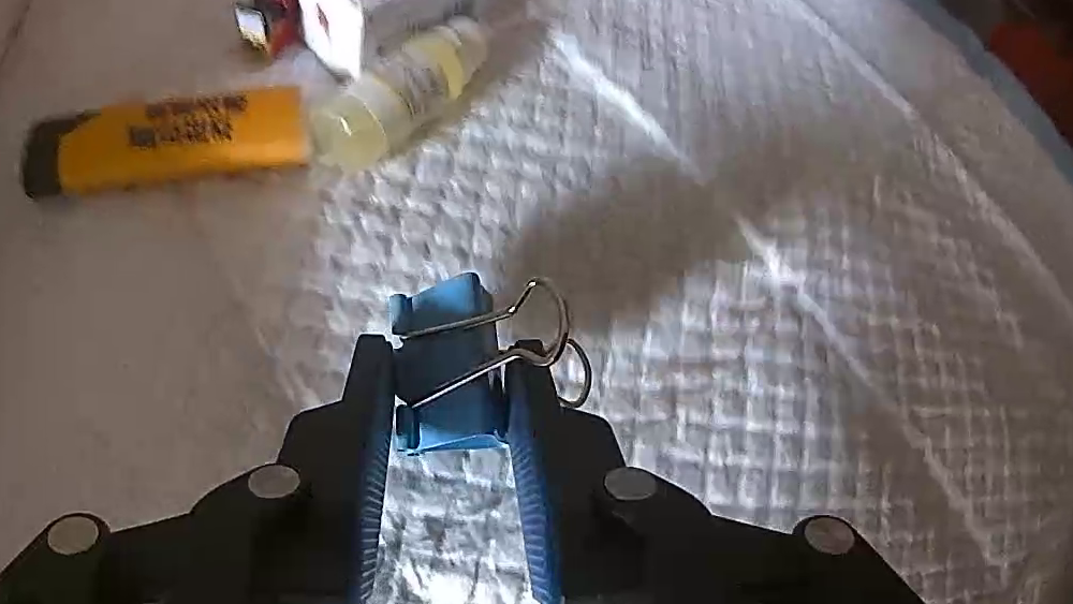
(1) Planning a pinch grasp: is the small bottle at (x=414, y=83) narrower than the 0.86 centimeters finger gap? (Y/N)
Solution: N
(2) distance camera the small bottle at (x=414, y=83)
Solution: 16.7 centimeters
